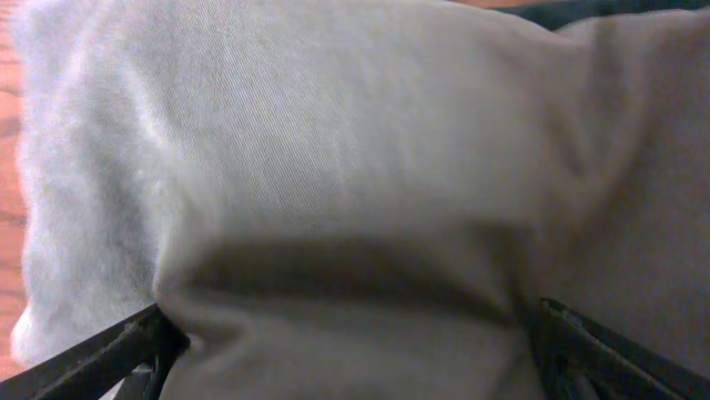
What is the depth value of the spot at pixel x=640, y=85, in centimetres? 10.9 cm
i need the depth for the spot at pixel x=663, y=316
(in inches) 3.9 in
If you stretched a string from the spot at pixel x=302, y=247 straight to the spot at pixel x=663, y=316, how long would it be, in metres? 0.102 m
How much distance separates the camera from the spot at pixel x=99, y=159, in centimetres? 11.3 cm
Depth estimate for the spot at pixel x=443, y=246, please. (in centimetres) 10.0 cm
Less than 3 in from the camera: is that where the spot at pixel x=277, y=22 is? no
